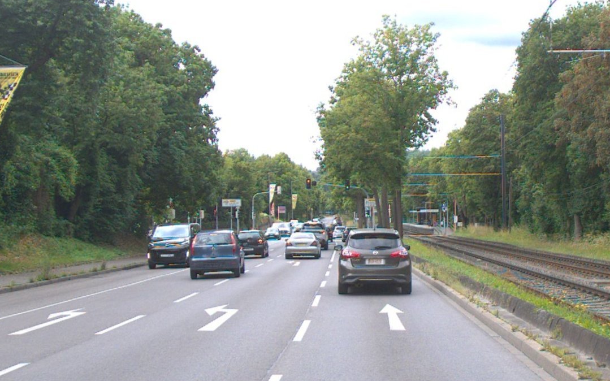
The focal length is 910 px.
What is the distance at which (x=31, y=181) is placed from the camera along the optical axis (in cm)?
4281

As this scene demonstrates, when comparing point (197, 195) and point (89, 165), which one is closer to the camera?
point (89, 165)

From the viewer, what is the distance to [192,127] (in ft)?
201

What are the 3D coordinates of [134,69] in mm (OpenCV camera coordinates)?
(-11377, -7742, 63275)

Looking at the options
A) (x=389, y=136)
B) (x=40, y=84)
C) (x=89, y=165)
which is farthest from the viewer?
(x=389, y=136)

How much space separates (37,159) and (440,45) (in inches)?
1130

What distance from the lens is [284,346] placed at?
39.5 feet

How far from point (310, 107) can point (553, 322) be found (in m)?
53.7

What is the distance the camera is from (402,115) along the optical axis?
2534 inches

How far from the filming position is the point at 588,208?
55348 mm

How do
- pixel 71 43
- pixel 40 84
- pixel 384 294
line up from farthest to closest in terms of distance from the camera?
1. pixel 40 84
2. pixel 71 43
3. pixel 384 294

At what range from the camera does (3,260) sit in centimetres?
3687

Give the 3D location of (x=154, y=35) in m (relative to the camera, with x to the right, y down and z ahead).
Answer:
(-9.16, -9.00, 57.36)

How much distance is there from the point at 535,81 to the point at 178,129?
895 inches

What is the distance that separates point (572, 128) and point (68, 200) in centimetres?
2674

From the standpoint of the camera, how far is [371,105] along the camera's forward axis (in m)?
63.9

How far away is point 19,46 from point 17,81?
2.24m

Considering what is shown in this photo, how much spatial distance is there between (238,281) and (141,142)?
82.6 ft

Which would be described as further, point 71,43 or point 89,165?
point 89,165

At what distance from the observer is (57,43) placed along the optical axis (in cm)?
3722

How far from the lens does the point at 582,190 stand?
183 ft

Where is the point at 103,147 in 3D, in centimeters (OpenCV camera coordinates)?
(-1083, -217, 5090)

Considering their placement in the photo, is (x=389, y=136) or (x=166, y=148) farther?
(x=389, y=136)
